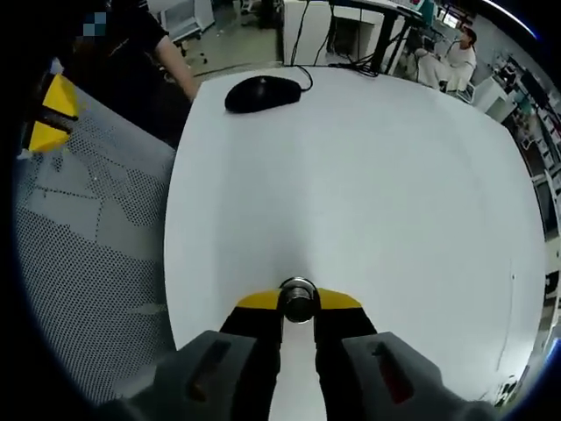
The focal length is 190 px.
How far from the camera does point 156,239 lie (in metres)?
0.189

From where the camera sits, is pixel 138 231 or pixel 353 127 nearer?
pixel 138 231

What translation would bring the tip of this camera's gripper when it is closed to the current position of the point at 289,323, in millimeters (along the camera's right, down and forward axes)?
(-14, 54, 25)

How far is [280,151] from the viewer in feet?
0.702

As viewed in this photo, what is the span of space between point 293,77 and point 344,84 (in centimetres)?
9.3

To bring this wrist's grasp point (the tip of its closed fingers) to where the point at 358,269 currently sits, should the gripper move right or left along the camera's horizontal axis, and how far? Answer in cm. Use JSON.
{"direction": "right", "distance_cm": 5.5}

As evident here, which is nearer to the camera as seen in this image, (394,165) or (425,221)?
(425,221)

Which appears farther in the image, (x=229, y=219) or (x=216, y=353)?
(x=229, y=219)

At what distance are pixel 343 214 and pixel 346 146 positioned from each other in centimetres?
9.2

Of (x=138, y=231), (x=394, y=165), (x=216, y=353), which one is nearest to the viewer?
(x=216, y=353)

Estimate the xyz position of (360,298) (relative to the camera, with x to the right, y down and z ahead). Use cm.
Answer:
(6.8, 8.9, 16.1)

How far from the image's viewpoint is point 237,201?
0.633ft

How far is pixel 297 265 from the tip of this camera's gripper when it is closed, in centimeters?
4.5

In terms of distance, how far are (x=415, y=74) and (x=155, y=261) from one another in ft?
8.126

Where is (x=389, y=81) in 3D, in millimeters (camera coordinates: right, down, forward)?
(207, -274, 286)

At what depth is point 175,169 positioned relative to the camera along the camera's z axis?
20.7 cm

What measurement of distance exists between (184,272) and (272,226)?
0.110 metres

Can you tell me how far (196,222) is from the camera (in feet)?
0.606

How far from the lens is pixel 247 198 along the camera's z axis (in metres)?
0.194

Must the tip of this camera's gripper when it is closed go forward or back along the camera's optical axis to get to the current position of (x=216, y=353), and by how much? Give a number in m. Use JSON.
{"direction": "back", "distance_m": 0.083}

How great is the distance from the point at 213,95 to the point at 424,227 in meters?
0.379

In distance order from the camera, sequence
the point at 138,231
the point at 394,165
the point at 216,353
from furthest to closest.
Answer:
the point at 394,165 > the point at 138,231 > the point at 216,353

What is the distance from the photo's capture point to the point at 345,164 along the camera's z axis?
0.209m

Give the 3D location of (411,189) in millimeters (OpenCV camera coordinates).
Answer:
(151, -26, 201)

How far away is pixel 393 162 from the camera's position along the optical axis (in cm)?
21.3

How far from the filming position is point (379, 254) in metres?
0.175

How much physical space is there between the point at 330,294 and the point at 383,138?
8.81 inches
